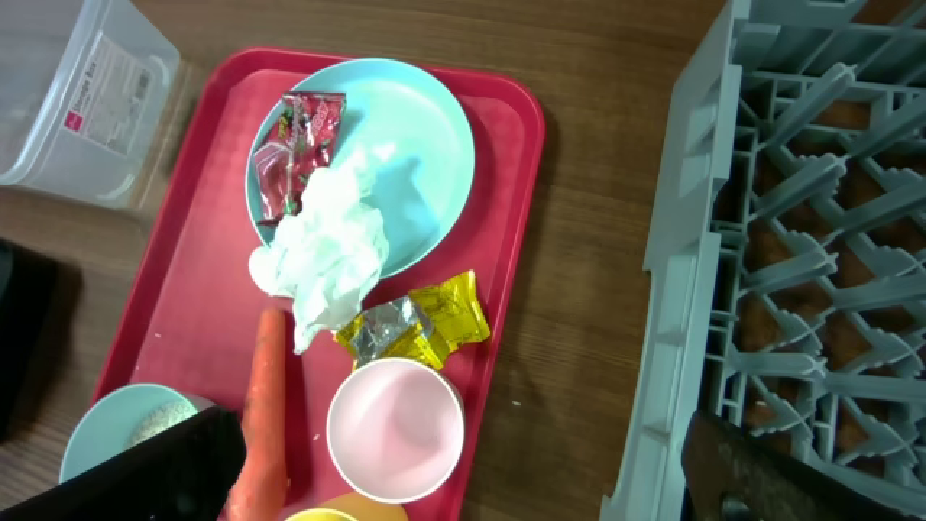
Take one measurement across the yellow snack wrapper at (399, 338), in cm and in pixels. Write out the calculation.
Physical span ≈ 9.1 cm
Edge pixels: (353, 355), (480, 311)
Apparent span = √((480 − 353)² + (355 − 311)²) = 134 px
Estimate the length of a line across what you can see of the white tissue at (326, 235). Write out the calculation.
Physical span ≈ 7.0 cm
Edge pixels: (297, 214), (380, 276)
Apparent span = √((380 − 297)² + (276 − 214)²) = 104 px
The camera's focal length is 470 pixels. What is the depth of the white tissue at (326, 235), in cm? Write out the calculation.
Distance = focal length × physical span / apparent span = 470 × 7.0 / 104 = 31.6 cm
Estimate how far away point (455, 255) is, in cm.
35.5
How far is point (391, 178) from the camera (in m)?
0.37
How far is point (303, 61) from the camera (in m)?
0.40
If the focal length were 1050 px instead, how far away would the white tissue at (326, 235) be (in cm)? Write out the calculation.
Distance = focal length × physical span / apparent span = 1050 × 7.0 / 104 = 70.7 cm
